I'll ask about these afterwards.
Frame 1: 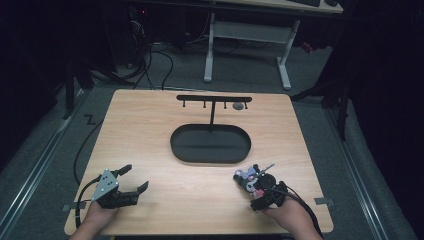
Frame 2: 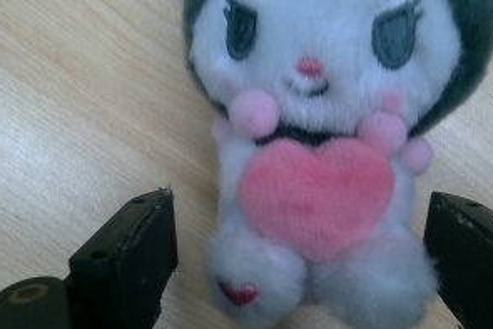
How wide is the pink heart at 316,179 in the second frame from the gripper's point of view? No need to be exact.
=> 27 mm
